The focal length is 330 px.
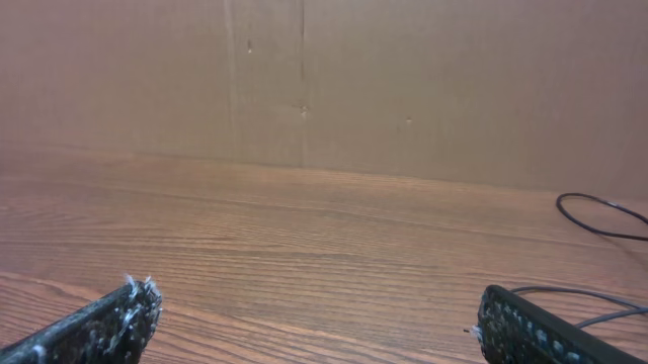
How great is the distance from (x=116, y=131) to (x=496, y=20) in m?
0.77

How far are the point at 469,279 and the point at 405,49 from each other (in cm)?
37.1

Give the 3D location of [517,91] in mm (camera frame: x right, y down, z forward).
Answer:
(320, -145, 530)

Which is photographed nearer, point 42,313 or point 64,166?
point 42,313

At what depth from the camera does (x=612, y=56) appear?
486 millimetres

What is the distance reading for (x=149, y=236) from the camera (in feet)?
1.45

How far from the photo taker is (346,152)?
2.071 ft

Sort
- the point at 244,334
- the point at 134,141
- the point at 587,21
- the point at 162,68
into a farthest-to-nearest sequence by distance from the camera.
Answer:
the point at 134,141, the point at 162,68, the point at 587,21, the point at 244,334

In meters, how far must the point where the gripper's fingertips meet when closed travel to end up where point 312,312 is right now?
0.25

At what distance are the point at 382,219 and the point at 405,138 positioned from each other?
187 millimetres

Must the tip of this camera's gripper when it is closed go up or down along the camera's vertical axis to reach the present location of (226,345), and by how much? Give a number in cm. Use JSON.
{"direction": "down", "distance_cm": 11.3}

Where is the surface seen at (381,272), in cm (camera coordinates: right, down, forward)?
(7.0, 10.7, 38.1)

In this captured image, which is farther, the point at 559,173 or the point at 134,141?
the point at 134,141

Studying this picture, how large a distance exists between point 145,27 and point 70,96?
0.26m

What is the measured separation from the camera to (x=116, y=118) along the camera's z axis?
0.71 metres

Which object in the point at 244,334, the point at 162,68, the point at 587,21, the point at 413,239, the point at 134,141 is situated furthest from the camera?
the point at 134,141

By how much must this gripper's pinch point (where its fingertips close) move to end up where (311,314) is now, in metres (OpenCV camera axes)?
(-0.009, 0.099, 0.230)

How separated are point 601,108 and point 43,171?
99.8cm

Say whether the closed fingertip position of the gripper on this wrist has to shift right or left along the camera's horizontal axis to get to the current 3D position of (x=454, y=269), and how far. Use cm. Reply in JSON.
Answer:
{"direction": "right", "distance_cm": 15.7}

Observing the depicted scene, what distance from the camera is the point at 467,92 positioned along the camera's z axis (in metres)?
0.55

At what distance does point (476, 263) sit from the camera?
0.40 meters

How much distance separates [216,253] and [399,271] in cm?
22.5

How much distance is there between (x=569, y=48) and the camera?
0.49 metres

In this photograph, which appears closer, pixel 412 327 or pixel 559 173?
pixel 412 327

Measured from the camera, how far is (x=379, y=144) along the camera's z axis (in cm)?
61.2

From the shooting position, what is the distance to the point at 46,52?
67.8 cm

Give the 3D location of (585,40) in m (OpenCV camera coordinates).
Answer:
(0.394, -0.208, 0.485)
